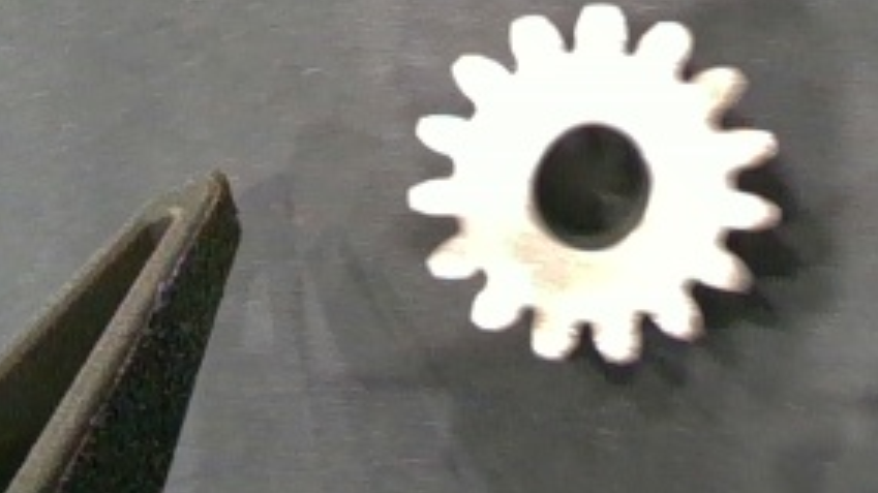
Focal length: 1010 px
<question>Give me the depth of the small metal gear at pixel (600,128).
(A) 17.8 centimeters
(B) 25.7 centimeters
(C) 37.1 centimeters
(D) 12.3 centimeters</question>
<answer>D</answer>
